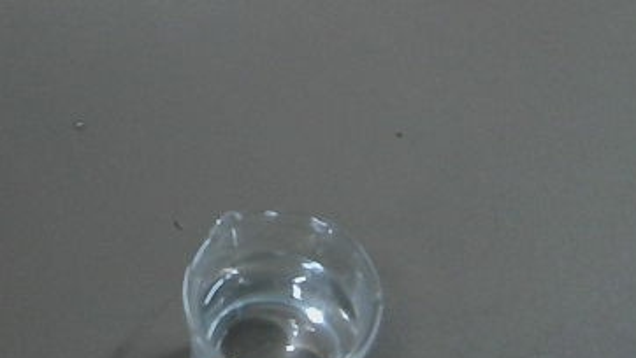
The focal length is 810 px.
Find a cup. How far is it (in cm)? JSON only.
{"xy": [283, 293], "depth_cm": 24.4}
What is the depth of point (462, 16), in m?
0.369
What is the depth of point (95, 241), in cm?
28.3
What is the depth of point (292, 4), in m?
0.373
